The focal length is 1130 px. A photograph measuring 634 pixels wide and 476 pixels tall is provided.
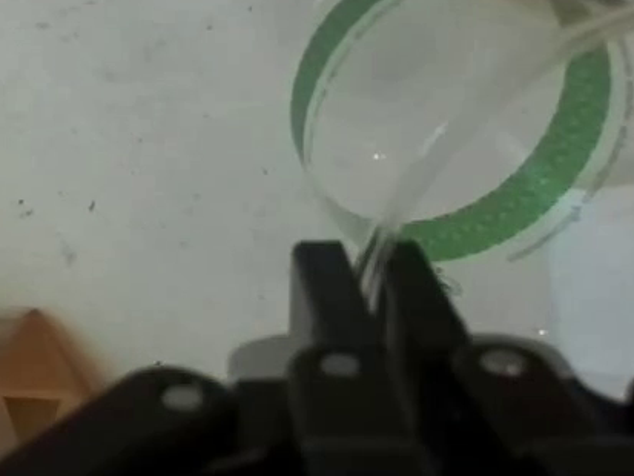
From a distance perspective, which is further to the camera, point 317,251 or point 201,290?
point 201,290

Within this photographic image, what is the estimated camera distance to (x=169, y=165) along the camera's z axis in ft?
0.947

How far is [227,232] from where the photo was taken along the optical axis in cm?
30.4

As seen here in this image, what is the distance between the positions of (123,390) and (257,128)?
175mm

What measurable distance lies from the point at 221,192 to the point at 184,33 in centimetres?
4.6

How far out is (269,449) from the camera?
0.123 metres

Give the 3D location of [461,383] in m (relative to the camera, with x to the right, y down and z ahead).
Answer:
(0.016, 0.016, 0.130)

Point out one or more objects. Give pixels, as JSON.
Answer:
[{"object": "clear plastic cup", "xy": [547, 171]}]

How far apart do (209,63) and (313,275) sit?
5.18 inches

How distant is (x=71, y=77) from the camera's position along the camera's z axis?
0.269m

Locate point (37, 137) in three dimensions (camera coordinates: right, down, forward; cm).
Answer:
(-7.0, -2.5, 27.4)

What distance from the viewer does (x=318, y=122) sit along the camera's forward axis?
0.955ft

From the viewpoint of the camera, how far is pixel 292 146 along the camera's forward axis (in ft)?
0.972

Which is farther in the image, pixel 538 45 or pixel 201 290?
pixel 201 290

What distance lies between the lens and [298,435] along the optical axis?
0.372ft

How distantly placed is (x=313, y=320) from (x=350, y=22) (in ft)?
0.486

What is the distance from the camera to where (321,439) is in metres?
0.109
